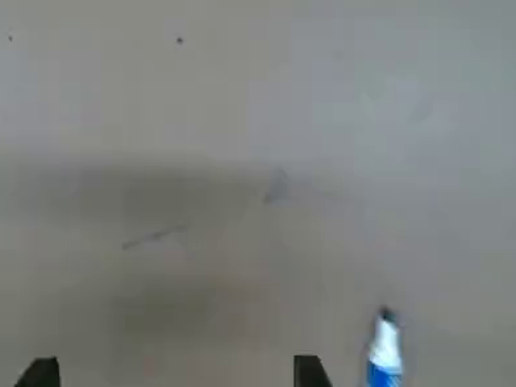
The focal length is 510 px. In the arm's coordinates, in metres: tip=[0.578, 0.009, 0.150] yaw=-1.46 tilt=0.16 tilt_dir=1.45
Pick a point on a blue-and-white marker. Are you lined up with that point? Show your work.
Blue-and-white marker: at (383, 358)
Going straight down, the gripper lands at: (233, 261)
Gap right in the image ≈ 0.087 m
Gap up in the image ≈ -0.056 m
Image right, in the arm's axes = (cos(yaw), sin(yaw)) = (cos(-1.46), sin(-1.46)) = (0.111, -0.994)
Image up, in the arm's axes = (-sin(yaw), cos(yaw)) = (0.994, 0.111)
Move = gap right * image right + gap up * image up = 0.087 * (0.111, -0.994) + (-0.056) * (0.994, 0.111) = (-0.046, -0.093) m
New position = tip + move = (0.578, 0.009) + (-0.046, -0.093) = (0.532, -0.084) m
Length of the move = sqrt((-0.046)^2 + (-0.093)^2) = 0.104 m
Lined up (within 0.02 m)? 0.104 >= 0.02, so no
